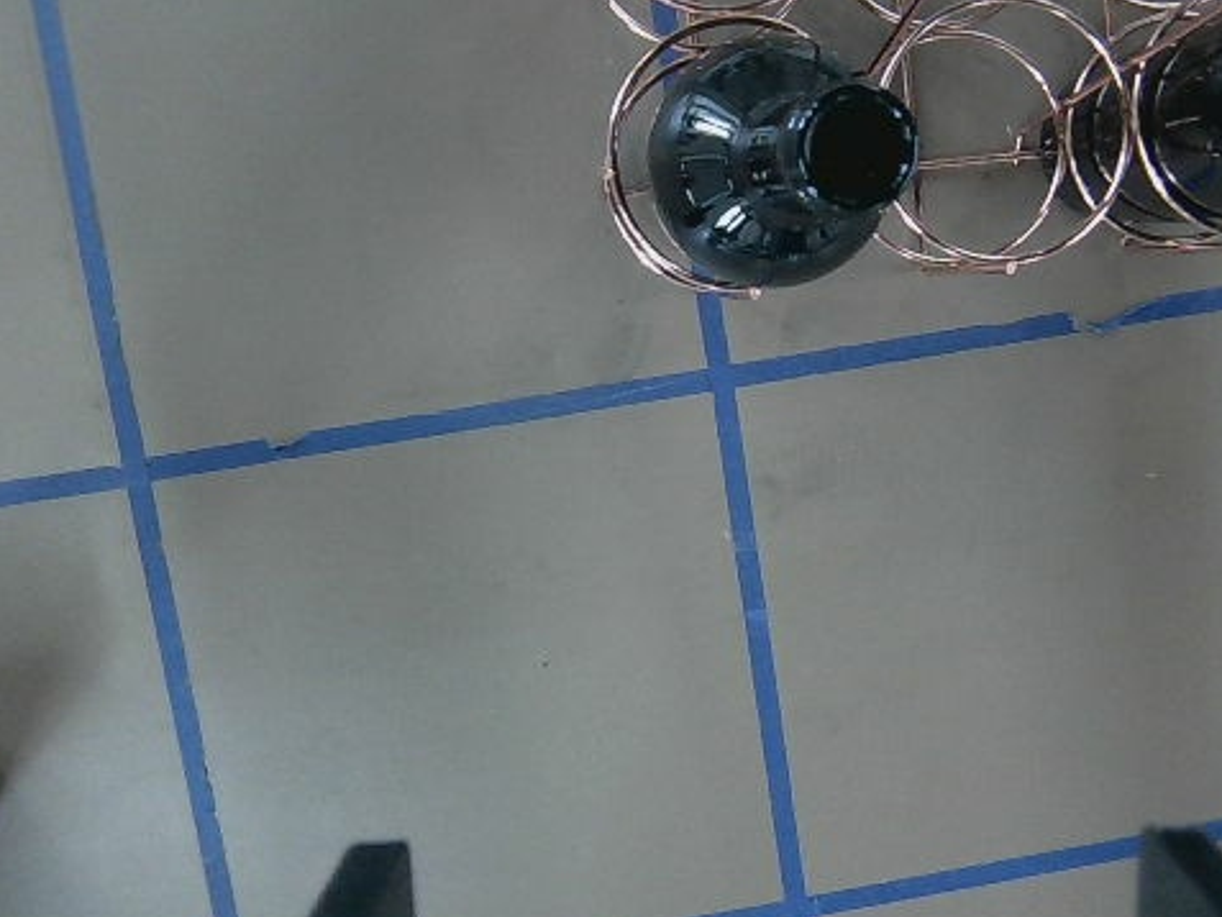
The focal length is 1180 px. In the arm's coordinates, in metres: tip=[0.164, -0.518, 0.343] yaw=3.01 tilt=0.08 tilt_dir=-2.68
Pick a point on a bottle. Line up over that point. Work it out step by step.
Bottle: pixel (744, 108)
Where the gripper would land: (655, 523)
Gap right in the picture: about 0.018 m
Gap up in the picture: about 0.136 m
Picture right, in the arm's axes = (cos(yaw), sin(yaw)) = (cos(3.01), sin(3.01)) = (-0.991, 0.131)
Picture up, in the arm's axes = (-sin(yaw), cos(yaw)) = (-0.131, -0.991)
Move = gap right * picture right + gap up * picture up = 0.018 * (-0.991, 0.131) + 0.136 * (-0.131, -0.991) = (-0.036, -0.132) m
New position = tip + move = (0.164, -0.518) + (-0.036, -0.132) = (0.128, -0.650) m
Distance to move = sqrt((-0.036)^2 + (-0.132)^2) = 0.137 m
Already lined up (within 0.02 m)? 0.137 >= 0.02, so no
